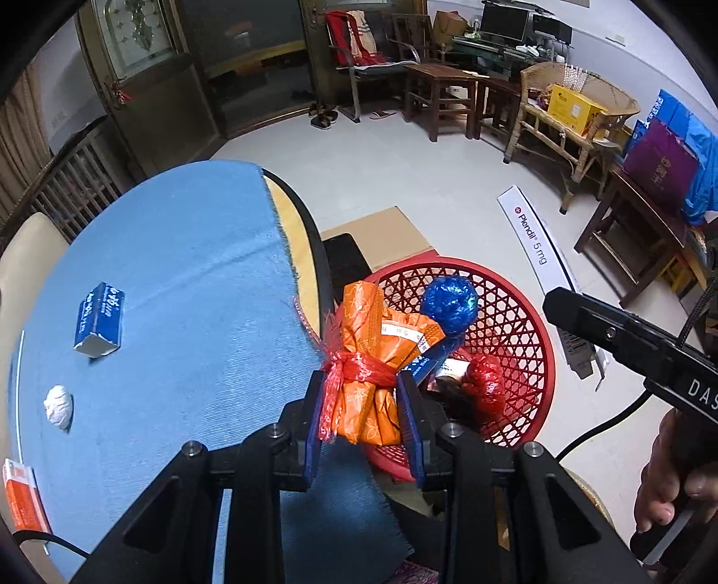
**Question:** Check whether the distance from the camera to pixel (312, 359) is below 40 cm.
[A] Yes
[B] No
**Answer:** [A] Yes

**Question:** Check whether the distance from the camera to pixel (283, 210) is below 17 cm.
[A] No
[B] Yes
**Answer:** [A] No

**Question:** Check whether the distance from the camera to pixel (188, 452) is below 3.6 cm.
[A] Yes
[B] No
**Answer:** [B] No

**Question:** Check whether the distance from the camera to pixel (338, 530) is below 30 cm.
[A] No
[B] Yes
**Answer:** [B] Yes

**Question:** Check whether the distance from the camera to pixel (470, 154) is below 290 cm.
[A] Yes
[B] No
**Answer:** [A] Yes

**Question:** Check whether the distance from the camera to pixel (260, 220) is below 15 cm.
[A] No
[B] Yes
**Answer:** [A] No

